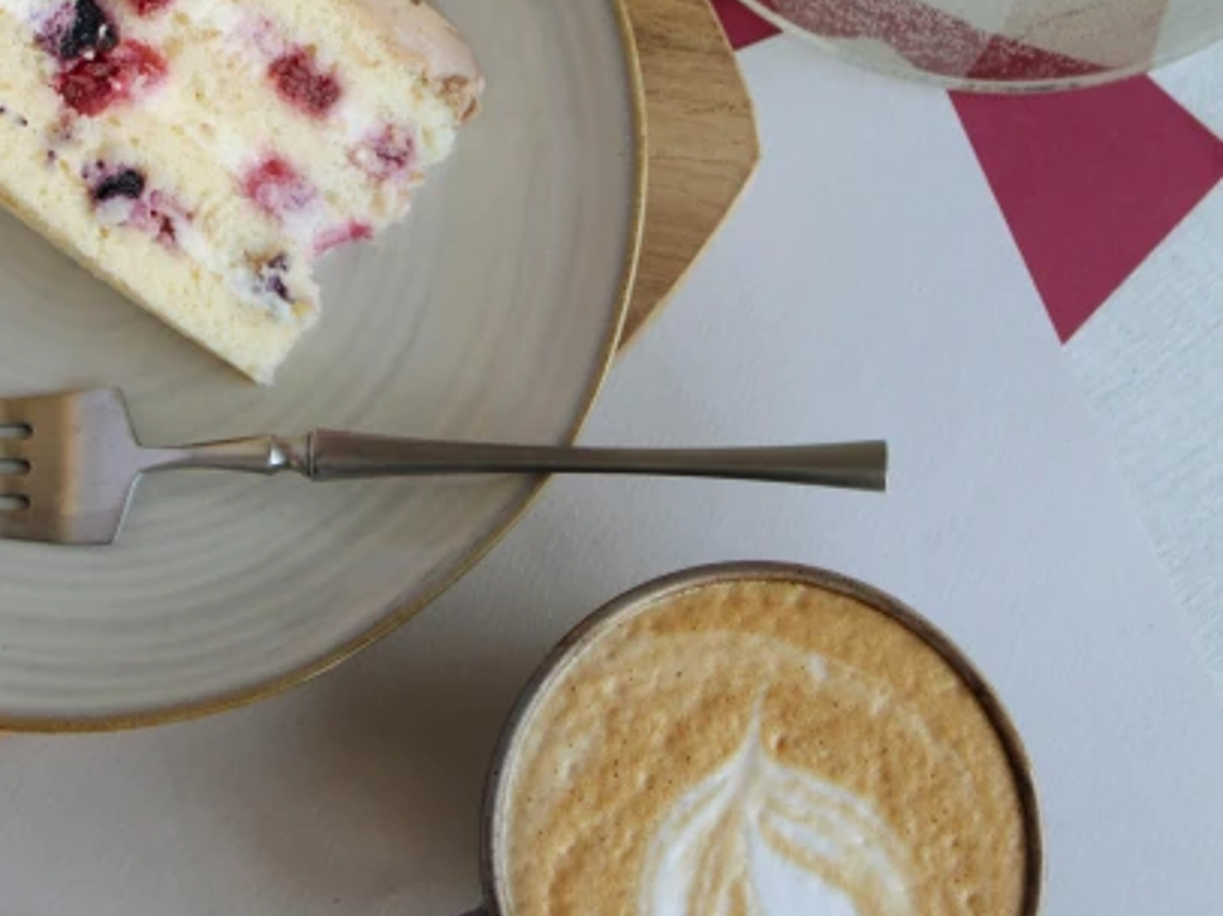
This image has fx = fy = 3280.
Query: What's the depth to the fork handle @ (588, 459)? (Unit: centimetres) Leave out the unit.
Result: 55.5
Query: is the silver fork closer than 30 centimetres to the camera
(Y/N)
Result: N
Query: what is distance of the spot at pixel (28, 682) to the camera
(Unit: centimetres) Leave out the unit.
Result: 55.5
